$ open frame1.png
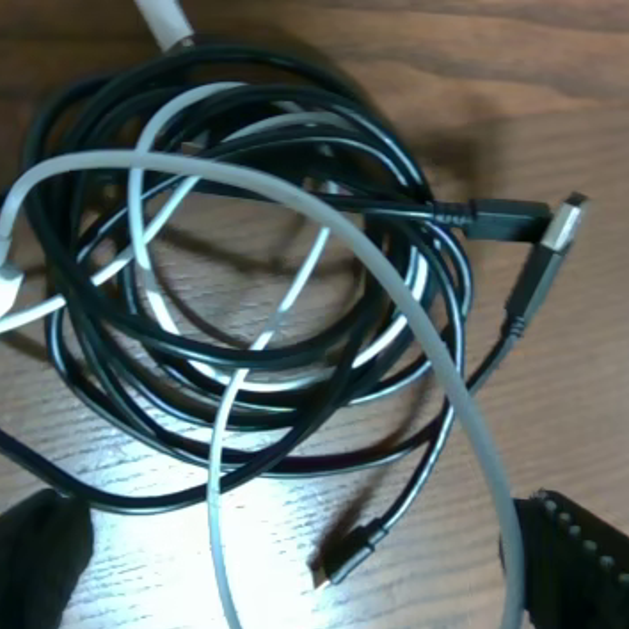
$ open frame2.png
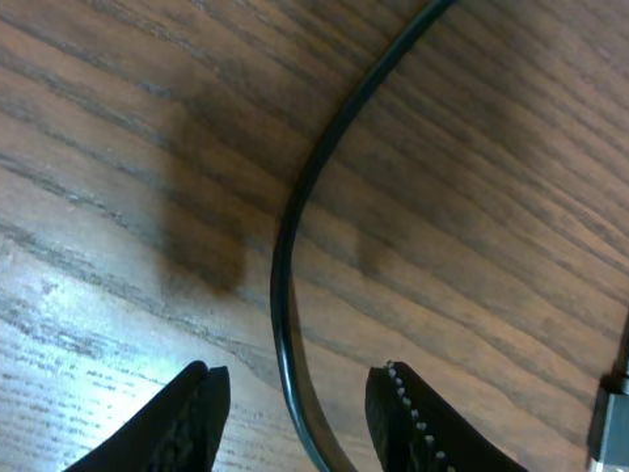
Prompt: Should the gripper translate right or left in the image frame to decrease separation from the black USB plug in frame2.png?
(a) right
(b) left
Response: (a) right

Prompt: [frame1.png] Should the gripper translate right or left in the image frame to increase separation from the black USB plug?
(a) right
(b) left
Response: (b) left

